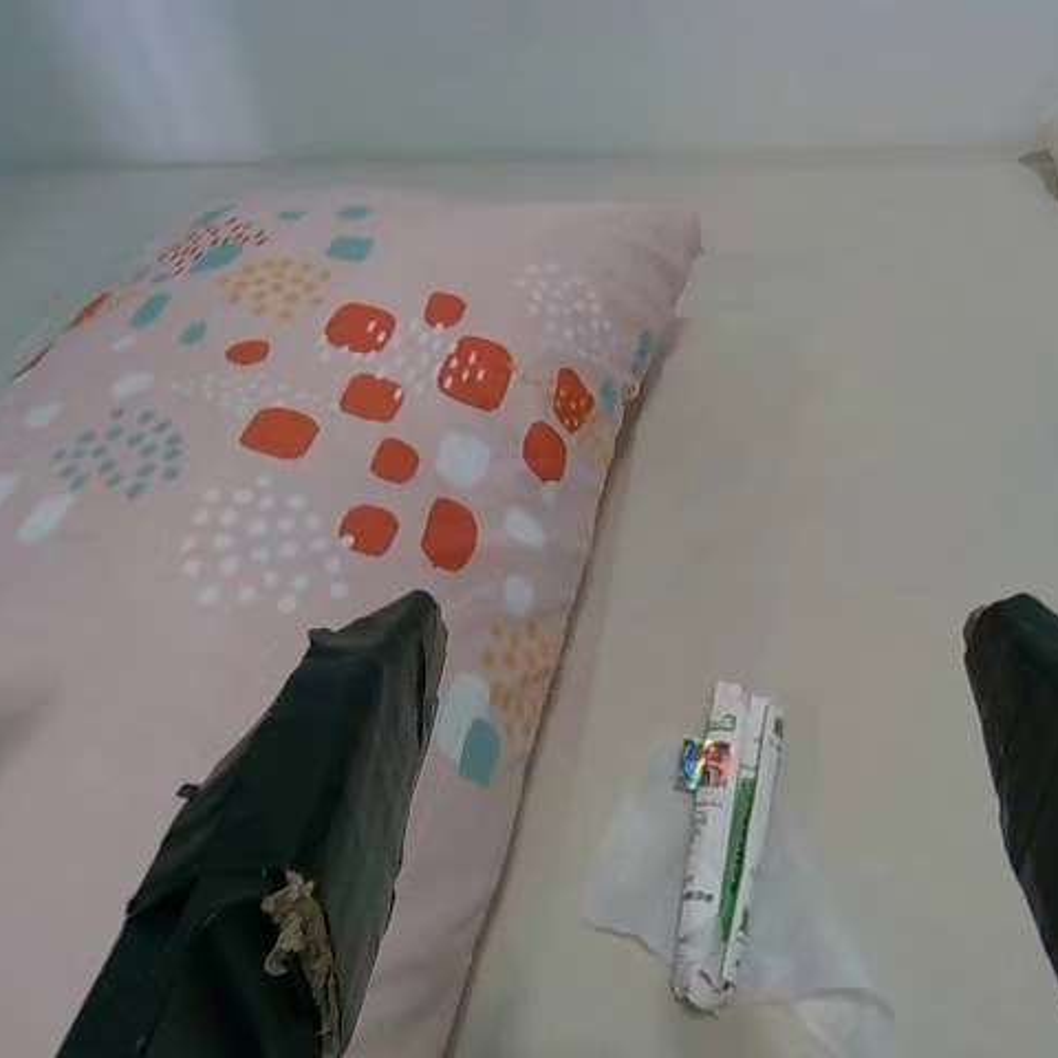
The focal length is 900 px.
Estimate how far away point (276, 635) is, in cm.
31.5
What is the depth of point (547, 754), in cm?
42.3
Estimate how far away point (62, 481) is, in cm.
35.8
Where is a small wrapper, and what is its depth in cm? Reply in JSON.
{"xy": [724, 843], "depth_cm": 38.1}
